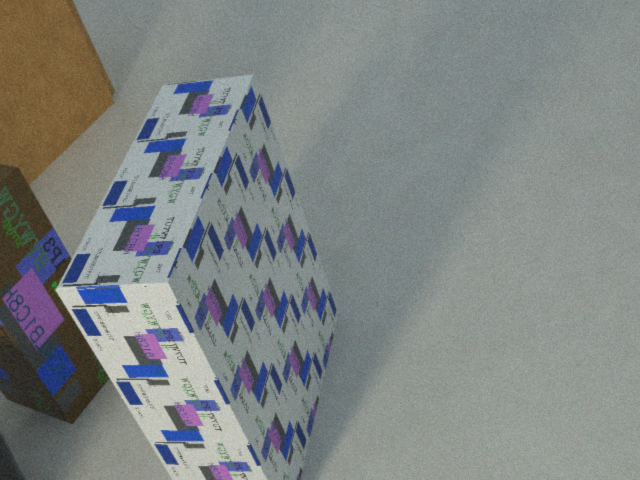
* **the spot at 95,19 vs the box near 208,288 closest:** The box near 208,288.
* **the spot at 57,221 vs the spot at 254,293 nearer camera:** The spot at 254,293.
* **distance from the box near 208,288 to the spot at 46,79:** 0.532 metres.
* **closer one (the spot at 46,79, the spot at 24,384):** The spot at 24,384.
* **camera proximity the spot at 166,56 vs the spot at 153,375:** The spot at 153,375.
